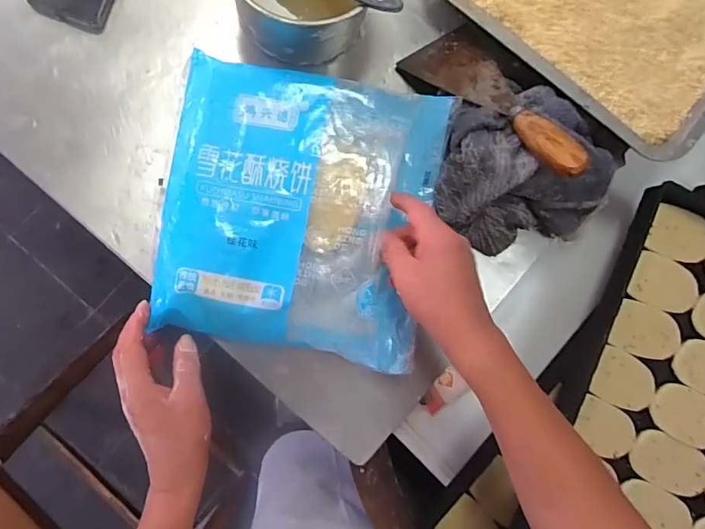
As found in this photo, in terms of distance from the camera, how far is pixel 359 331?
1.497 feet

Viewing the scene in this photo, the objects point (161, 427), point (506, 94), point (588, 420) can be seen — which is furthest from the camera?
point (588, 420)

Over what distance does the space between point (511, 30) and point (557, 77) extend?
7.1 centimetres

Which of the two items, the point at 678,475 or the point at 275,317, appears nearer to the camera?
the point at 275,317

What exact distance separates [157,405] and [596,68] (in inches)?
21.76

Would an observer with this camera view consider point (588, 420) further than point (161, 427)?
Yes

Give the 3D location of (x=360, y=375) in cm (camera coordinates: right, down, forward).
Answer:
(0.7, 11.4, 47.8)

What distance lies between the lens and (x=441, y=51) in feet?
1.677

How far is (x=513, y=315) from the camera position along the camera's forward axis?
2.142 ft

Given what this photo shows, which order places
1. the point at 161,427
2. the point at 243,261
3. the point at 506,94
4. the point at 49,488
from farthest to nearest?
1. the point at 49,488
2. the point at 506,94
3. the point at 243,261
4. the point at 161,427

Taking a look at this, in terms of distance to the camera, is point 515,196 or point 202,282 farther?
point 515,196

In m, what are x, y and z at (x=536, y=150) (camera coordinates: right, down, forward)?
(0.170, -0.106, 0.446)

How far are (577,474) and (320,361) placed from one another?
0.777 feet

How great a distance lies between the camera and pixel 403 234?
0.456 meters

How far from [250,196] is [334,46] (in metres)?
0.192

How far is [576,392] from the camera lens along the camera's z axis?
553 millimetres

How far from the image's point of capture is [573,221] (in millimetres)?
512

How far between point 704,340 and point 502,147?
1.181 feet

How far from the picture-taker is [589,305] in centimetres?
62.8

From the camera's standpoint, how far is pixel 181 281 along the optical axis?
0.416 m

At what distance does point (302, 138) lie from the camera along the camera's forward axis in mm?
443

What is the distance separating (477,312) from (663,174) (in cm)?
45.6

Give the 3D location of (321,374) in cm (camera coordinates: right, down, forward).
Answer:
(-3.3, 11.2, 47.4)
